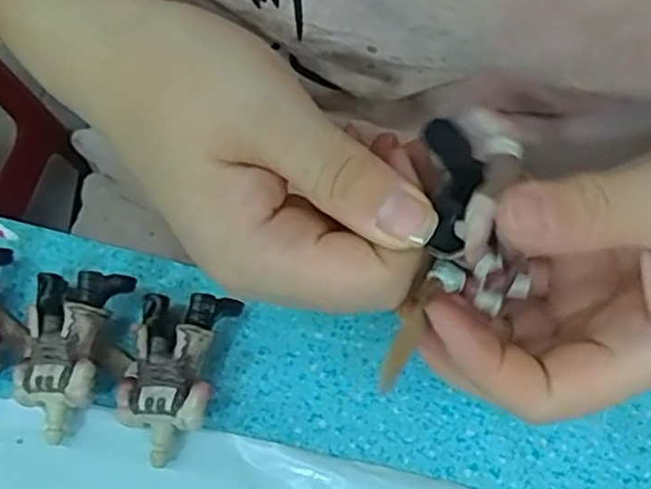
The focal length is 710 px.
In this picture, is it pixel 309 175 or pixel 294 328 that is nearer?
pixel 309 175

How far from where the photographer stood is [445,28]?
205 mm

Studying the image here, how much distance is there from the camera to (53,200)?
1.050 meters

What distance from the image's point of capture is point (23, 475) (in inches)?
9.74

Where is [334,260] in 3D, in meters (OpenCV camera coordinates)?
(0.003, 0.005, 0.188)

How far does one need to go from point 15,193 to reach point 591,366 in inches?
37.86

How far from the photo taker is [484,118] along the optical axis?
205mm

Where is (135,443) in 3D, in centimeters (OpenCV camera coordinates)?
(-6.8, 7.2, 25.0)

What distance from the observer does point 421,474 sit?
0.240m

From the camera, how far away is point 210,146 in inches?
7.16

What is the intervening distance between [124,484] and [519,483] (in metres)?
0.139

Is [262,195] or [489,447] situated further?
[489,447]

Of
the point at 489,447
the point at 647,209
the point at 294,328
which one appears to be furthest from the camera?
the point at 294,328

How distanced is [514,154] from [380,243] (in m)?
0.044

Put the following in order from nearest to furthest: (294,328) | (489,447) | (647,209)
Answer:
1. (647,209)
2. (489,447)
3. (294,328)

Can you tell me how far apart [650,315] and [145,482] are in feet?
0.572

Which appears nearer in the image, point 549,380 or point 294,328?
point 549,380

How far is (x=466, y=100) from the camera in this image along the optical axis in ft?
0.844

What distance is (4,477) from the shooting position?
0.812 ft

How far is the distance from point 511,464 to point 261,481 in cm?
8.8

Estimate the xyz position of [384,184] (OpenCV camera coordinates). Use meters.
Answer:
(0.016, -0.015, 0.189)

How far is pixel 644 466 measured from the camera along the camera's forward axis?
234 mm

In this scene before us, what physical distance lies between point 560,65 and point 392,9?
0.173 ft
